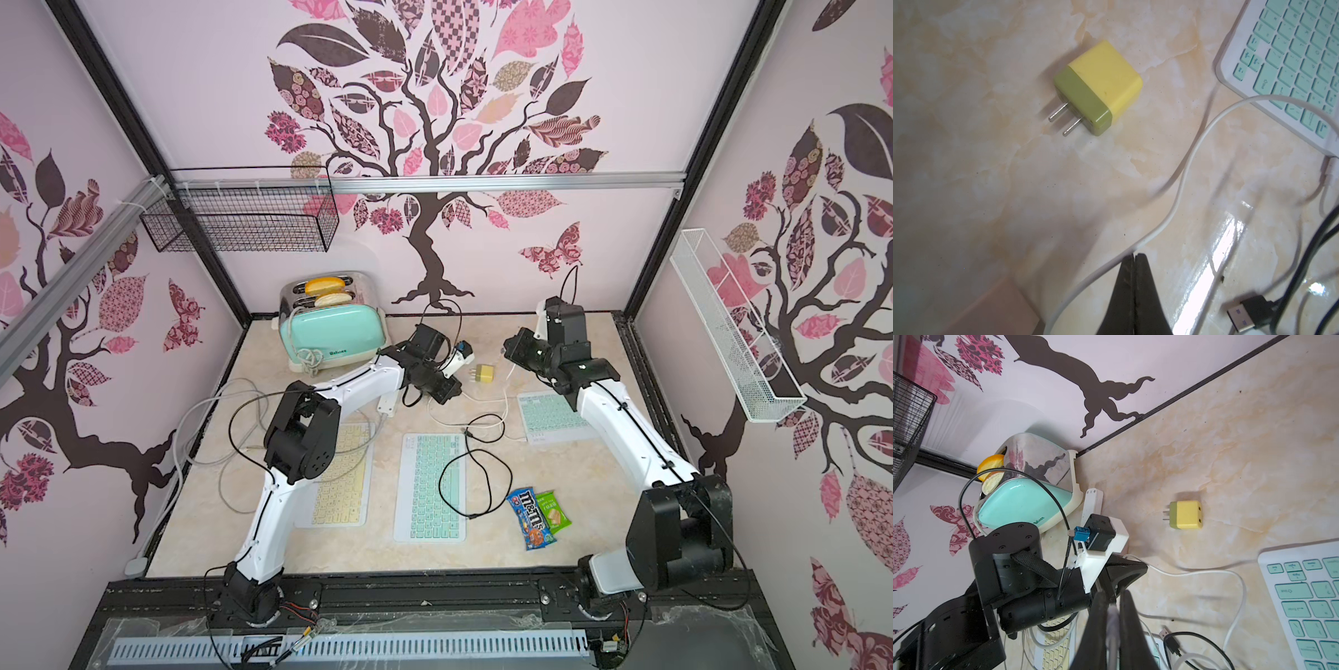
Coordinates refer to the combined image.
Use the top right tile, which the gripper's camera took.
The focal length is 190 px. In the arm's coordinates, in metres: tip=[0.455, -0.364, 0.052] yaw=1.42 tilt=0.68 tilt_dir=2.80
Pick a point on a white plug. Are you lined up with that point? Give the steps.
White plug: pixel (1330, 165)
Where the gripper would land if lowered vertically: (1124, 249)
Error right in the image ≈ 0.185 m
Error up in the image ≈ 0.058 m
Image right, in the arm's axes = (cos(yaw), sin(yaw)) = (cos(1.42), sin(1.42)) = (0.150, 0.989)
Image up, in the arm's axes = (-sin(yaw), cos(yaw)) = (-0.989, 0.150)
Move = error right × image right + error up × image up = 0.185 × (0.150, 0.989) + 0.058 × (-0.989, 0.150) = (-0.030, 0.192) m
Goal = tip + move = (0.455, -0.364) + (-0.030, 0.192) = (0.425, -0.172) m
Length of the move = √((-0.030)² + 0.192²) = 0.194 m
Lined up (within 0.02 m)? 0.194 ≥ 0.02, so no
